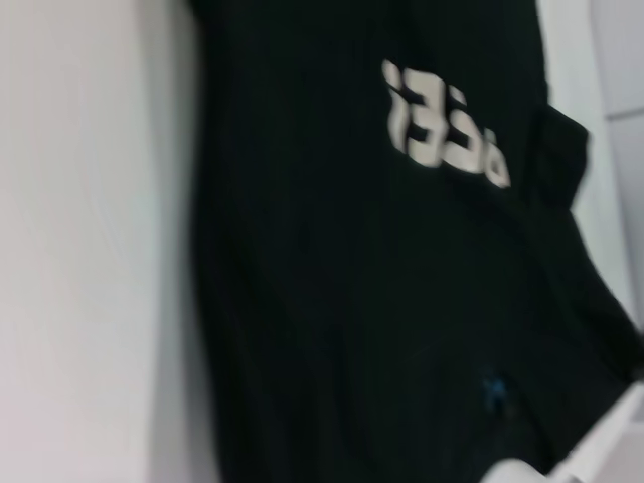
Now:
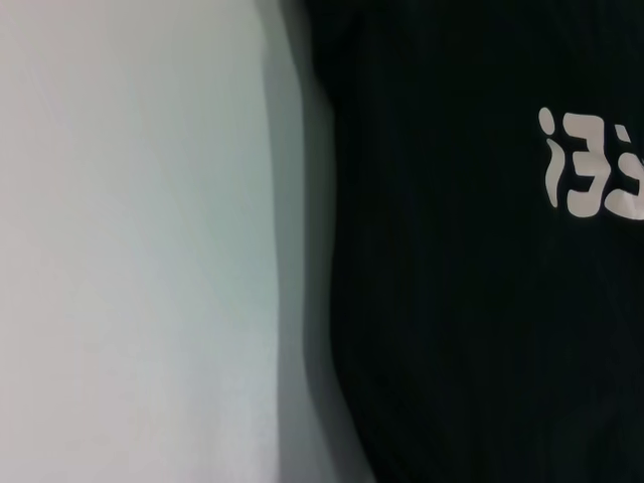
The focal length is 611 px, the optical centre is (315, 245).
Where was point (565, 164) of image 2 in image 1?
[405, 113]
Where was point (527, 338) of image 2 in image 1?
[373, 261]
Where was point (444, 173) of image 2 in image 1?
[298, 103]
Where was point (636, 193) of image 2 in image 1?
[467, 147]
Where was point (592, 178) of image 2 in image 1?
[429, 130]
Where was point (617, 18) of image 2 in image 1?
out of view
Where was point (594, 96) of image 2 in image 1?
[432, 58]
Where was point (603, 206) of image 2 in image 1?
[440, 157]
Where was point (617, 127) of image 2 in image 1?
[452, 88]
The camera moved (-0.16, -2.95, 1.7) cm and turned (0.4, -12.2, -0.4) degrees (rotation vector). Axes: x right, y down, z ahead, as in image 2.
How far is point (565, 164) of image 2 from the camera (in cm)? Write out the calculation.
Same point in image 1: (405, 113)
Lens distortion: small
Corrected for the turn = (405, 113) rotated by (-0.4, 12.2, 0.4) degrees = (545, 111)
Disparity in y = 111 − 164 = -53 px
Pixels from centre = 111 − 245 = -134 px
Depth = (focal length × move down − pixels from centre × move ahead) / disparity = (611 × (-2.95) − (-134) × 1.7) / (-53) = (-1802.45 − (-227.8)) / (-53) = -1574.65 / (-53) = 29.7 cm
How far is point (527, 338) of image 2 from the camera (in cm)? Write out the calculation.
Same point in image 1: (373, 261)
Lens distortion: small
Corrected for the turn = (373, 261) rotated by (-0.4, 12.2, 0.4) degrees = (509, 267)
Disparity in y = 267 − 338 = -71 px
Pixels from centre = 267 − 245 = 22 px
Depth = (focal length × move down − pixels from centre × move ahead) / disparity = (611 × (-2.95) − 22 × 1.7) / (-71) = (-1802.45 − 37.4) / (-71) = -1839.85 / (-71) = 25.9 cm
